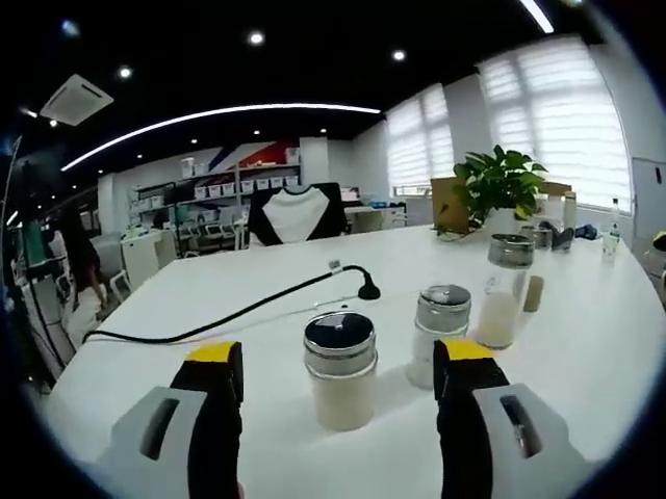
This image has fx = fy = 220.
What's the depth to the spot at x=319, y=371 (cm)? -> 11
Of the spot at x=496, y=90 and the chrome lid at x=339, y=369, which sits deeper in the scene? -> spot at x=496, y=90
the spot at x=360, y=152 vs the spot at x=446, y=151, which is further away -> spot at x=360, y=152
